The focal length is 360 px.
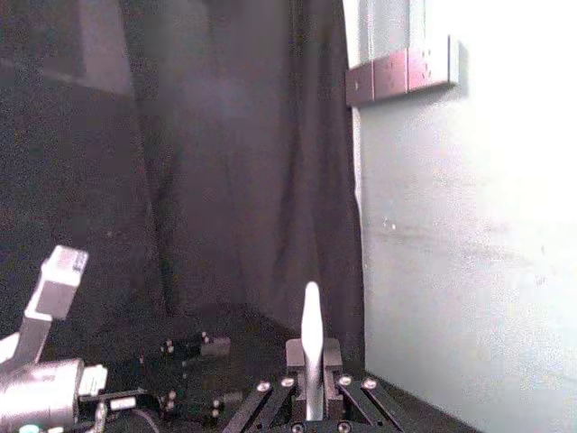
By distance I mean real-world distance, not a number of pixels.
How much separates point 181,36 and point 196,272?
1.744 ft

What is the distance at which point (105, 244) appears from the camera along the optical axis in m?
0.74

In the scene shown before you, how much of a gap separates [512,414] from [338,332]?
404 mm

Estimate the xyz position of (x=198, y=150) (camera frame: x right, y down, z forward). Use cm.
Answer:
(-20.3, -15.3, 80.7)

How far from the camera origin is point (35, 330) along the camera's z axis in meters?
0.28

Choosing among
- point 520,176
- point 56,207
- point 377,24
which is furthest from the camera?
point 377,24

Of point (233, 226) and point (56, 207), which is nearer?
point (56, 207)

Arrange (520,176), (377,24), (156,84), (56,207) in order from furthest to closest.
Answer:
(377,24) → (156,84) → (56,207) → (520,176)

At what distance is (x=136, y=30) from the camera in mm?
714

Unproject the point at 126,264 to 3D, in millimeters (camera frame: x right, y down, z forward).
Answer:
(-349, 102, 765)

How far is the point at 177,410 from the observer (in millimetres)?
335

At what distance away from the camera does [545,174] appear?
0.60 metres

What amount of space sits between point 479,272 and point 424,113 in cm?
35.3

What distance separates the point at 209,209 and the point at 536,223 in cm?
66.3

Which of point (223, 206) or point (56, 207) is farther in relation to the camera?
point (223, 206)

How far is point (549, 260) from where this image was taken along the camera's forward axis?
611 mm

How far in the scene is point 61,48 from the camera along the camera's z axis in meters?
0.66

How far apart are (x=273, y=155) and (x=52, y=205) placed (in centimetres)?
48.2

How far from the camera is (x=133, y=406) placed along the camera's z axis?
0.34 meters

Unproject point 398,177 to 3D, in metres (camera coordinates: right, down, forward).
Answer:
(0.261, -0.094, 0.833)

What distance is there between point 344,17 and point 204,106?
0.41m

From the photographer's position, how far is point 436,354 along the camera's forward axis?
806 millimetres

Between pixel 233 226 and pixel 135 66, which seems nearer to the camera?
pixel 135 66
